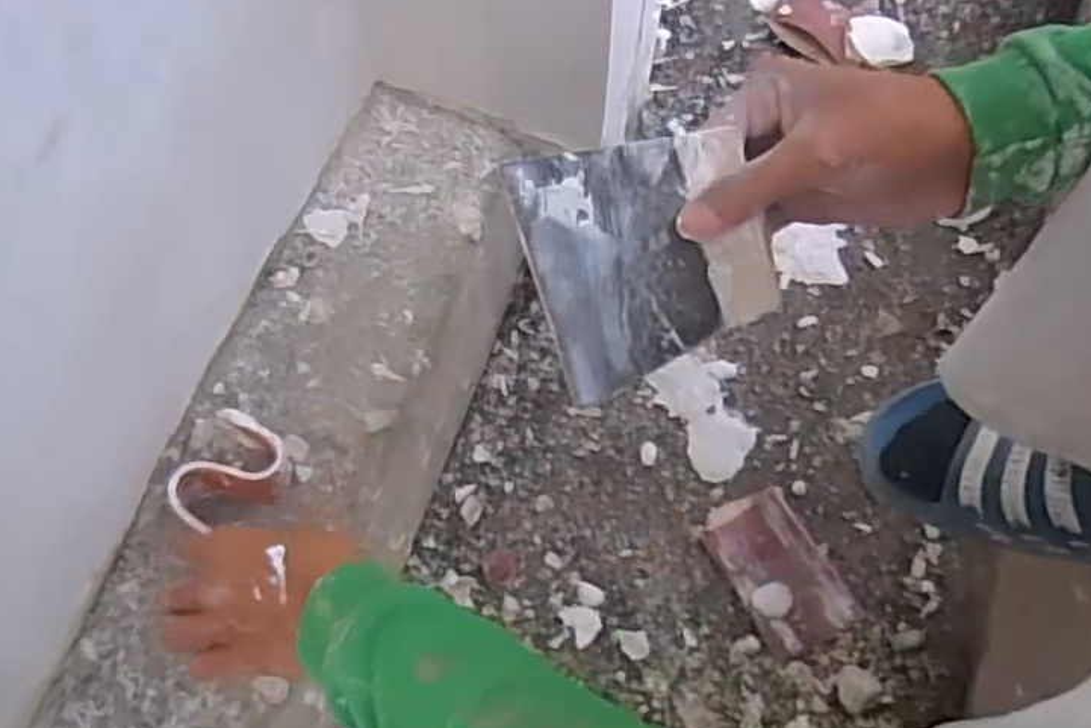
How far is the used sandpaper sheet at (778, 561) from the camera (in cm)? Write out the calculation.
Opposite edges: (732, 500), (825, 644)
True size: about 14.1 cm
Size in pixels = sqrt((825 - 732)^2 + (644 - 500)^2) = 171 px
Focal length: about 900 px
Distance = focal length * true size / size in pixels = 900 * 14.1 / 171 = 74.2 cm
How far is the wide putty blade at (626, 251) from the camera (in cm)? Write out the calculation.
Opposite edges: (534, 157), (599, 403)
True size: about 10.8 cm
Size in pixels = sqrt((599 - 534)^2 + (403 - 157)^2) = 254 px
Distance = focal length * true size / size in pixels = 900 * 10.8 / 254 = 38.3 cm
